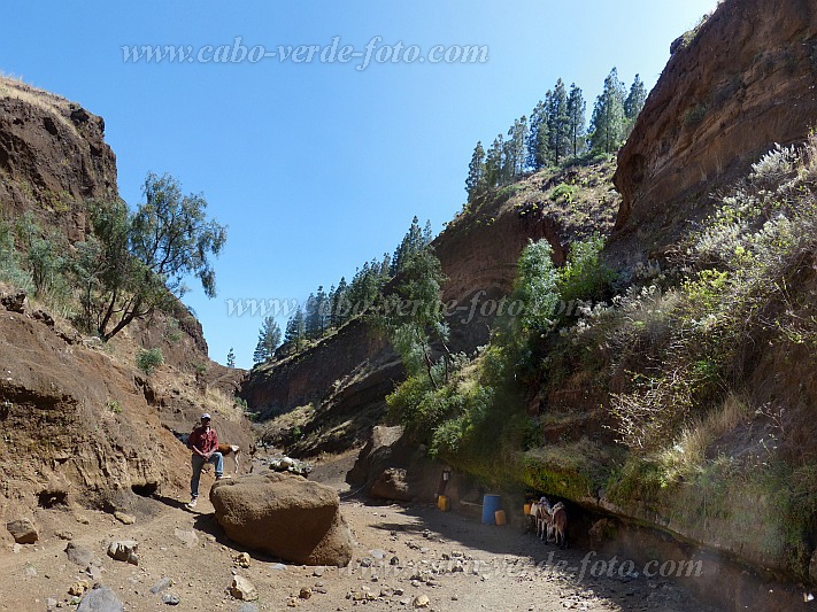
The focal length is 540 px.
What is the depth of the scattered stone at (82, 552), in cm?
557.0
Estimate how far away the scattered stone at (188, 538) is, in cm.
707.4
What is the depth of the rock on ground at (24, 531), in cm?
544.5
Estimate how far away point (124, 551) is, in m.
5.941
